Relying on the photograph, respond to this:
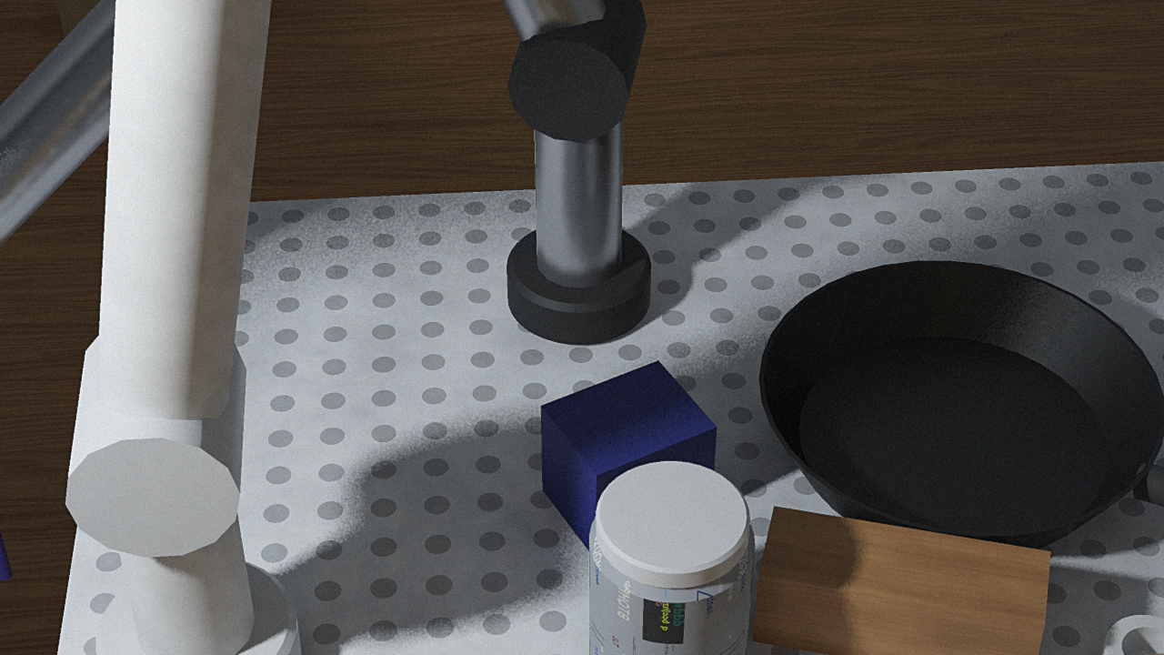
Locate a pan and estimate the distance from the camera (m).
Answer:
(963,402), 1.270 m

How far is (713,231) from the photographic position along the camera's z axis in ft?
4.61

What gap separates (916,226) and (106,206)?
67.0cm

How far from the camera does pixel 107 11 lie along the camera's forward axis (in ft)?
3.70

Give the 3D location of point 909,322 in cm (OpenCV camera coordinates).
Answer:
(21.0, -0.3, 131.3)

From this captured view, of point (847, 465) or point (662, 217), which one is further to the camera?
point (662, 217)

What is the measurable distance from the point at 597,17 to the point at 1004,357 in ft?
1.13

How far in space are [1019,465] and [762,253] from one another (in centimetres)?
25.0

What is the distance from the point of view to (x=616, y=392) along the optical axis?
1181 millimetres

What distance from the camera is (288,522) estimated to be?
1.20 metres

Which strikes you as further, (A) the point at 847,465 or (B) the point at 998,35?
(B) the point at 998,35

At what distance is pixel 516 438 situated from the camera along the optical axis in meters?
1.25

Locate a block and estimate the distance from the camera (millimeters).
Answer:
[896, 589], 1088 millimeters

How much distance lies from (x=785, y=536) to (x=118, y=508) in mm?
363

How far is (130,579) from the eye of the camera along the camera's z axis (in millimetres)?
1040

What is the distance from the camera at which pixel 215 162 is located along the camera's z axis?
863mm

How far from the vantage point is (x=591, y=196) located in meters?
1.26

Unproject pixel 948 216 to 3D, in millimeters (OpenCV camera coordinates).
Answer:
(254, -77, 1417)

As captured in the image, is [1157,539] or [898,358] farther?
[898,358]
